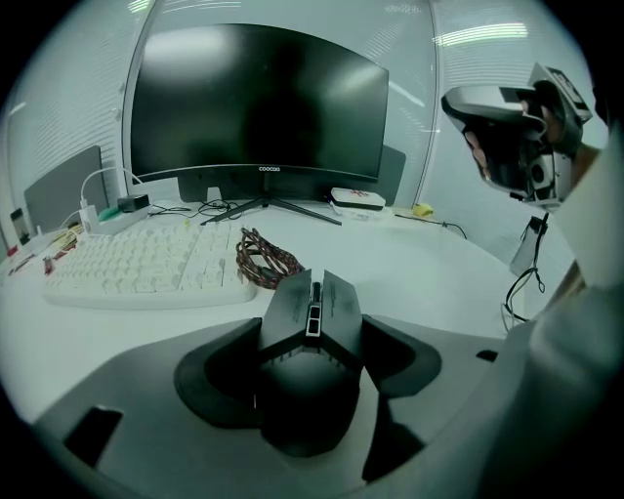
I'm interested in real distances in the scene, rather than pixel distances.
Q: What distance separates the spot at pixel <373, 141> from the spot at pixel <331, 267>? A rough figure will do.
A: ~15 in
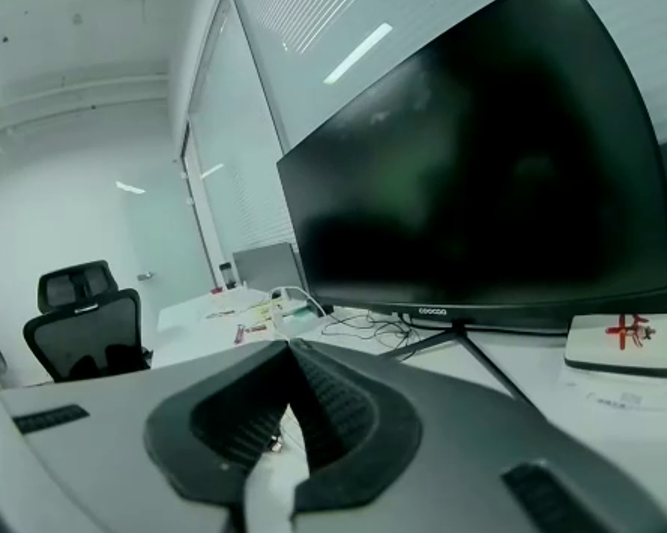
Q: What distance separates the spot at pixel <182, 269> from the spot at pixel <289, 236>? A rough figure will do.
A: ~89 in
